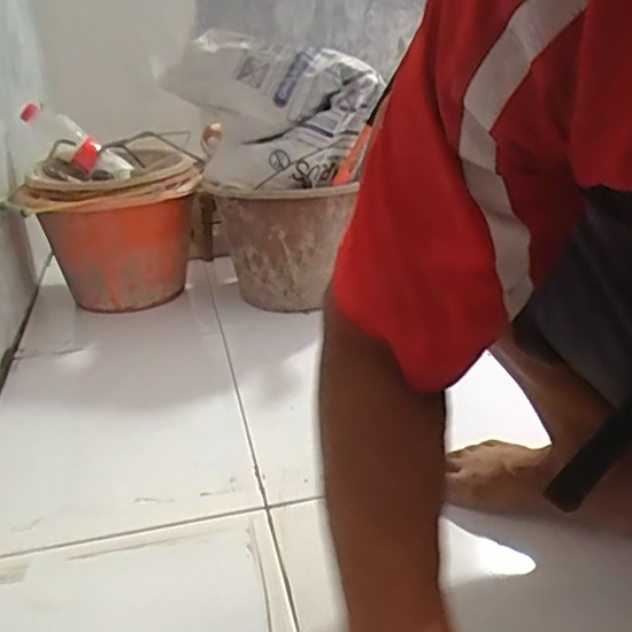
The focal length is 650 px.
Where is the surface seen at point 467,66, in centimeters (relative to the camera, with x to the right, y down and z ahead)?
(5.8, -9.6, 25.1)

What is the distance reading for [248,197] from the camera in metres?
0.938

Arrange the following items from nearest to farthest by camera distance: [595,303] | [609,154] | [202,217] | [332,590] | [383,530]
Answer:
1. [609,154]
2. [383,530]
3. [595,303]
4. [332,590]
5. [202,217]

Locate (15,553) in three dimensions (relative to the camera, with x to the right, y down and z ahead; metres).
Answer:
(-0.266, 0.210, 0.578)

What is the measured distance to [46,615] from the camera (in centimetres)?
52.6

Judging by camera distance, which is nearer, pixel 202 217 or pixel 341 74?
pixel 341 74

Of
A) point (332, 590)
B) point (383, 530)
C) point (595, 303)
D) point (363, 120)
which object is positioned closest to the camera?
point (383, 530)

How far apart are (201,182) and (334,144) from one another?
238mm

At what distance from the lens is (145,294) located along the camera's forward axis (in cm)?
108.0

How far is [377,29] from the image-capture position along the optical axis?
168.0 centimetres

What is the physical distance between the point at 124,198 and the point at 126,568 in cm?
57.1

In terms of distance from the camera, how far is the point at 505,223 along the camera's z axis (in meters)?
0.297

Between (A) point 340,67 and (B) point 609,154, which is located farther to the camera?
(A) point 340,67

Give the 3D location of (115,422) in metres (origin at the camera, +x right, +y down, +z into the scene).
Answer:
(-0.241, 0.128, 0.785)

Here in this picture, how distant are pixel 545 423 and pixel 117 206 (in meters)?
0.676

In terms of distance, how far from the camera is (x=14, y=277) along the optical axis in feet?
3.226

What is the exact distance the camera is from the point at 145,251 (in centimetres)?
104.0

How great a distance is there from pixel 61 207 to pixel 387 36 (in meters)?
1.090

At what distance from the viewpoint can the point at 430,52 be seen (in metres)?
0.268

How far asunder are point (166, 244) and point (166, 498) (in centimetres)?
52.8

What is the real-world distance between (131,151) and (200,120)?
1.565 feet

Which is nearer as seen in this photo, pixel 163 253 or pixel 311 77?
pixel 311 77

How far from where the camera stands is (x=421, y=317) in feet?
1.124
